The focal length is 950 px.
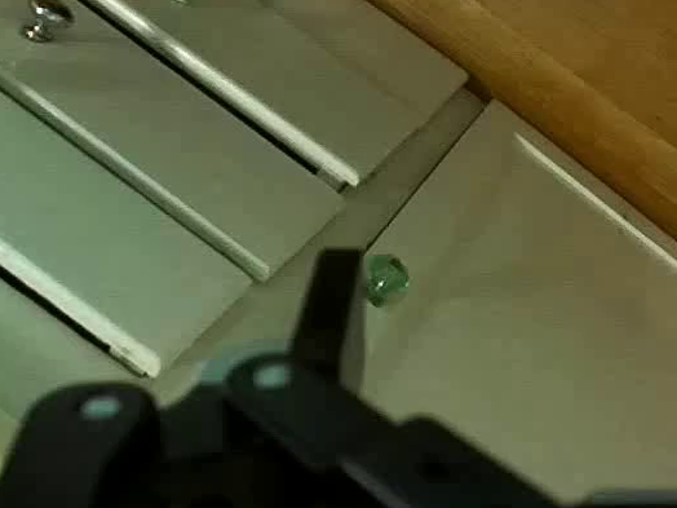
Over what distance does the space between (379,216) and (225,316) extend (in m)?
0.239

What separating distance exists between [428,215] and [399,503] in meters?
0.707

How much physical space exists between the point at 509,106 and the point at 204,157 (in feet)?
2.027

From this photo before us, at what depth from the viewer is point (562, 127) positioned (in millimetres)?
1151

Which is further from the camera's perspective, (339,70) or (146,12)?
(339,70)

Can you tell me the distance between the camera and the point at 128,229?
533 millimetres

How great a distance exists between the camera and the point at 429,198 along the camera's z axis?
82.1 centimetres

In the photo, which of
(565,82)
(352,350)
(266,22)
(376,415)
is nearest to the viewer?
(376,415)

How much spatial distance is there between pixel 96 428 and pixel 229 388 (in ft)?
0.053

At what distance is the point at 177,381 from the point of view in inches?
18.56

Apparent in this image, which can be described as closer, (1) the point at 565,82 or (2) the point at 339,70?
(2) the point at 339,70

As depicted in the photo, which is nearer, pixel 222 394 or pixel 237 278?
pixel 222 394

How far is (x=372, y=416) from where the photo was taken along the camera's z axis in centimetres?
10.5

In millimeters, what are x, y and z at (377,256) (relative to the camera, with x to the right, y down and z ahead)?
(28, 1, 652)

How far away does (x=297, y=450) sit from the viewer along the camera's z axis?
4.06 inches

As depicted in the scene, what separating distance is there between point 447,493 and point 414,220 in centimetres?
68.2

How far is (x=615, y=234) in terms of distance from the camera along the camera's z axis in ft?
3.405

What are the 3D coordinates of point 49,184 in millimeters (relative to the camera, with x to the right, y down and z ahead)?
(-154, -39, 529)

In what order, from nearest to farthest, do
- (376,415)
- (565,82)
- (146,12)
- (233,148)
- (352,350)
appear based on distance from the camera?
(376,415)
(352,350)
(233,148)
(146,12)
(565,82)

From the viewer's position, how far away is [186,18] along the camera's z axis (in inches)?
30.68

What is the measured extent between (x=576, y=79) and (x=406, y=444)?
109.2 cm

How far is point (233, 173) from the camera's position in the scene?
0.642 meters

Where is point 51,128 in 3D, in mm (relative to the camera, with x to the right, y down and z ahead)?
(-166, -74, 568)
